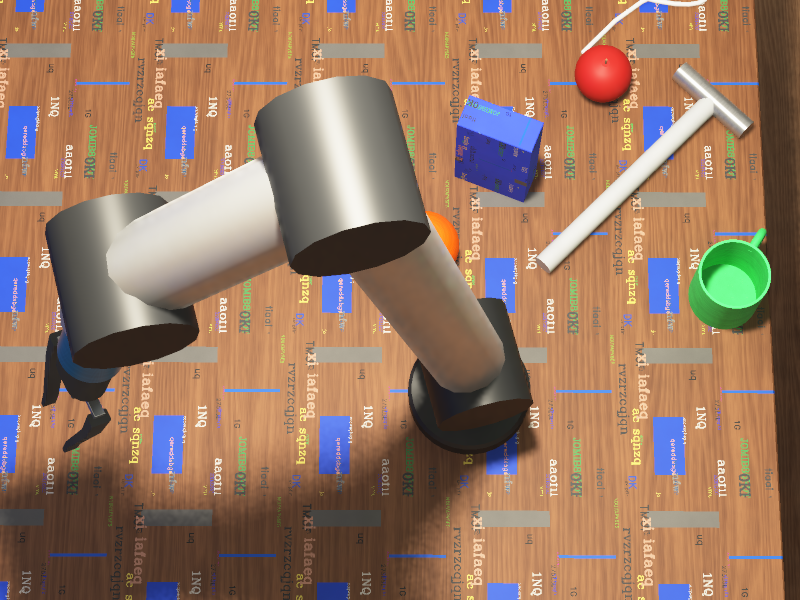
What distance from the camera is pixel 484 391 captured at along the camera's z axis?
202.2cm

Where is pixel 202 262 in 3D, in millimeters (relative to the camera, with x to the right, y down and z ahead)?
(-153, -29, 1484)

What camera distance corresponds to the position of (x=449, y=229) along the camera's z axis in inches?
87.19

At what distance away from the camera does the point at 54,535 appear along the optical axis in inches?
85.90

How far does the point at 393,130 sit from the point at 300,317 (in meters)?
0.866

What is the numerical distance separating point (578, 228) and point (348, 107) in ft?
2.959

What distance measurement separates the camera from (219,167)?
230.5cm

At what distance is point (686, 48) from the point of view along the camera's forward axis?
2343 mm

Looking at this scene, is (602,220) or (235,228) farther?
(602,220)

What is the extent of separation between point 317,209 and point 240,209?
0.094 metres

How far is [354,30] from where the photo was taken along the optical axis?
235.4 cm

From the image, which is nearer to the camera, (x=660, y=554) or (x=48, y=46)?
(x=660, y=554)

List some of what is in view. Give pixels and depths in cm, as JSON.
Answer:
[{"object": "hammer", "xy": [650, 161], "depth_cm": 227.5}, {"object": "box", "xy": [497, 148], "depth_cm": 215.5}]

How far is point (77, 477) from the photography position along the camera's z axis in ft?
7.220

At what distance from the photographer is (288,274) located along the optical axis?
226.7 centimetres

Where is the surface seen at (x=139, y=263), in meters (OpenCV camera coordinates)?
(-0.207, -0.029, 1.522)

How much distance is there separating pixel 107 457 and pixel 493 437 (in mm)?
445
